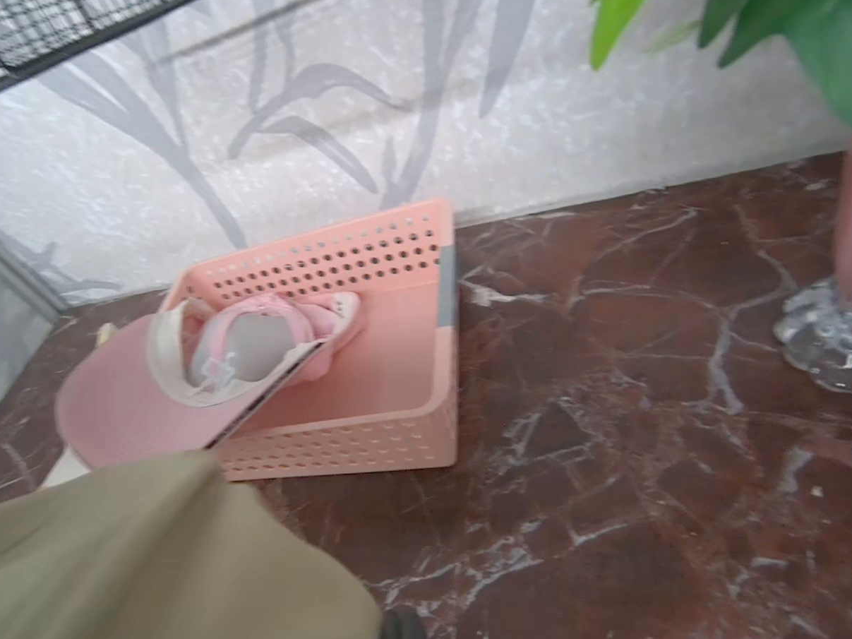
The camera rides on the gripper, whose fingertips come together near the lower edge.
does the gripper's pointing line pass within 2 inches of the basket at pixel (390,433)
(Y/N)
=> N
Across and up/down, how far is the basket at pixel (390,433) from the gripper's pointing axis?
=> 1.0 centimeters right / 9.6 centimeters down
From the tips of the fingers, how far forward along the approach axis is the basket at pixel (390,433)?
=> approximately 19.9 centimeters
